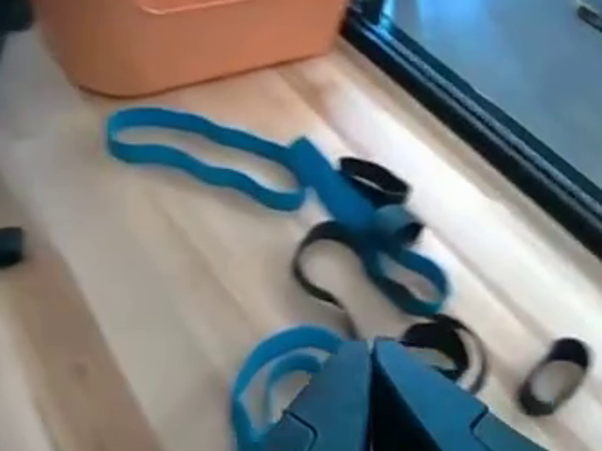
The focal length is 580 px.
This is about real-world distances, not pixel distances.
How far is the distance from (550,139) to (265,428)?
205.9 centimetres

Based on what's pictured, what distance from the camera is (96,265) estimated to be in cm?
34.7

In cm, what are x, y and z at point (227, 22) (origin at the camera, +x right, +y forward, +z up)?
(-5.5, 45.1, 15.2)

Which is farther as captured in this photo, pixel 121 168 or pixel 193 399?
pixel 121 168

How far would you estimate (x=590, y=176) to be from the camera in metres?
1.955

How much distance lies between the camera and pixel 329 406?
7.4 cm

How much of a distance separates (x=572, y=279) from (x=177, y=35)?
1.075 ft

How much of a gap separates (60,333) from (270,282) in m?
0.120

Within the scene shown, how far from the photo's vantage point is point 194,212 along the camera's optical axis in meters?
0.387

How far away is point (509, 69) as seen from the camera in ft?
7.887

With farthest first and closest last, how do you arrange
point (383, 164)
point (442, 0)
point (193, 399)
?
point (442, 0) > point (383, 164) > point (193, 399)

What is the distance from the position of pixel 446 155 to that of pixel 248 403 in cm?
26.7

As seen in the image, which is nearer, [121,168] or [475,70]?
[121,168]

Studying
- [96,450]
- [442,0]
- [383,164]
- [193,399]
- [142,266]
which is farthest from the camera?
[442,0]

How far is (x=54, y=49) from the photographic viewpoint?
0.471 m

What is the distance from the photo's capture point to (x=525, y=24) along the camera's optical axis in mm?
2718

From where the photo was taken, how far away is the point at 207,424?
28.6 centimetres

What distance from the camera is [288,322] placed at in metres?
0.336

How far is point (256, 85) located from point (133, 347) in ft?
0.882

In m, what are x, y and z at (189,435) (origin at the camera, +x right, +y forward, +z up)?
(-0.054, 0.281, -0.103)

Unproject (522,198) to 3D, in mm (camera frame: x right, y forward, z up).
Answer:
(168, 441, 20)

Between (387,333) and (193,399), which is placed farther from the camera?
(387,333)

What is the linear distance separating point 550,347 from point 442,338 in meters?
0.065
